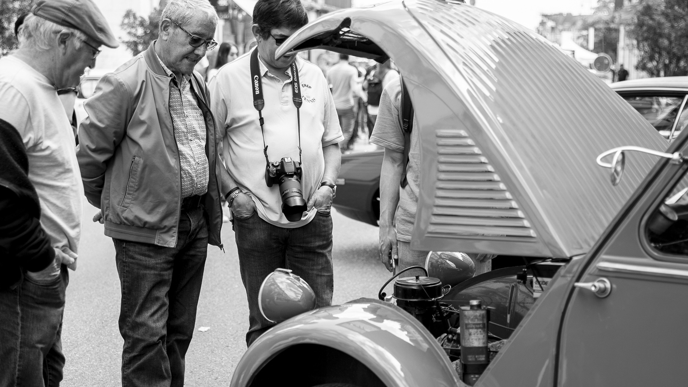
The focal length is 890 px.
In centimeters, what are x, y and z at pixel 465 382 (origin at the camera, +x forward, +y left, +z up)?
(262, -35, -55)

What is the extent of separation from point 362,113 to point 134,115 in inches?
795

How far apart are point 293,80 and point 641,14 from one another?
2255 centimetres

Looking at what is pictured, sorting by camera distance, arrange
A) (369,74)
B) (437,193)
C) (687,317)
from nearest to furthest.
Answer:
(687,317) < (437,193) < (369,74)

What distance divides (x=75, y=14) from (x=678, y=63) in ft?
74.9

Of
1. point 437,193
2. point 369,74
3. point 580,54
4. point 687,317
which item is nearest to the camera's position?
point 687,317

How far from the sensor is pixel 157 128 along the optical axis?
365 centimetres

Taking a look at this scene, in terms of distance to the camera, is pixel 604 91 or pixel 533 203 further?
pixel 604 91

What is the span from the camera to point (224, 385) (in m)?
5.08

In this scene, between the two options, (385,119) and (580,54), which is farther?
(580,54)

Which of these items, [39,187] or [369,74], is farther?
[369,74]

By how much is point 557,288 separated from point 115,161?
2097 mm

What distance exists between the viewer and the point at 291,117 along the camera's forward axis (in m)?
4.15

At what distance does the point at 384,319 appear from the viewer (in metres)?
2.75

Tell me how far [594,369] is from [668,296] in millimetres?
255

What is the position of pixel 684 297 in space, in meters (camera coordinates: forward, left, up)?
(2.08, -0.78, -0.24)

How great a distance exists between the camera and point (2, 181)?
9.13ft

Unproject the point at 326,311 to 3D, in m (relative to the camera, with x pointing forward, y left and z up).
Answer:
(2.86, 0.06, -0.38)

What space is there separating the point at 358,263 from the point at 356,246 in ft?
3.10

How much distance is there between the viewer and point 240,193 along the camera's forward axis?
404cm

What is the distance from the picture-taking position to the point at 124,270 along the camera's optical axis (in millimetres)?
3731

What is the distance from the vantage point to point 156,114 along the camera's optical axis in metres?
3.65

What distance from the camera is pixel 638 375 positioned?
213cm
